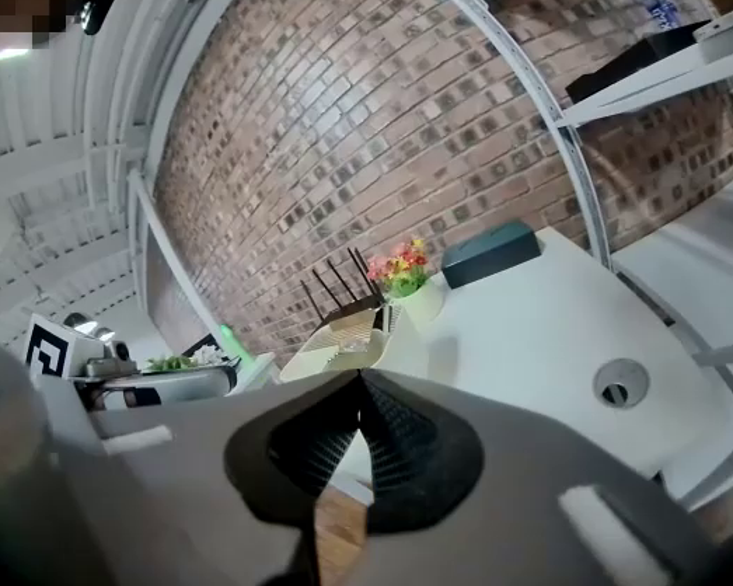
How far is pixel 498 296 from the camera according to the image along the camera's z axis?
0.393 meters

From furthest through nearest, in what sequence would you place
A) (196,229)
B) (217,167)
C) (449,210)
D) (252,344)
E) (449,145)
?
(252,344)
(196,229)
(217,167)
(449,210)
(449,145)

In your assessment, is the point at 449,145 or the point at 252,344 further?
the point at 252,344

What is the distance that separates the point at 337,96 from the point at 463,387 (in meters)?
0.815

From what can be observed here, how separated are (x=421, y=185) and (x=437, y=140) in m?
0.137

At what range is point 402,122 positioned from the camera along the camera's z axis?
485mm

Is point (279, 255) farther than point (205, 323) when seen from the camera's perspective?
No

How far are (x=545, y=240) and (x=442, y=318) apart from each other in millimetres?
338

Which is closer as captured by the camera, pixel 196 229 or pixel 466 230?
pixel 466 230

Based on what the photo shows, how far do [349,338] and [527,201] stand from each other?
0.580 meters

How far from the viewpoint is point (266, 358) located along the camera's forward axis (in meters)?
0.894

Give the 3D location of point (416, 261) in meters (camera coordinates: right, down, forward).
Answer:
(0.103, -0.063, 0.422)

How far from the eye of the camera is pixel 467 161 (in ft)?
1.573

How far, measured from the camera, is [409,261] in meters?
0.416

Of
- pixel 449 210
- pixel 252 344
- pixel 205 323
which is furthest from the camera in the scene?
pixel 252 344

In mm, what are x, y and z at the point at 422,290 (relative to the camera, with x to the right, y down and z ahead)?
(126, -4, 469)

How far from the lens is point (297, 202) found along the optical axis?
75.6cm

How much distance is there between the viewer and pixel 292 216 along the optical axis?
799 mm

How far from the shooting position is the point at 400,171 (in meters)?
0.564

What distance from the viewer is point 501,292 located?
397 mm

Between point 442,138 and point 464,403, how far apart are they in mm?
632

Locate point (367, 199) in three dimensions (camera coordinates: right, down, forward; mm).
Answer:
(5, -304, 649)

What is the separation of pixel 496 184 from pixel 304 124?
0.653 m
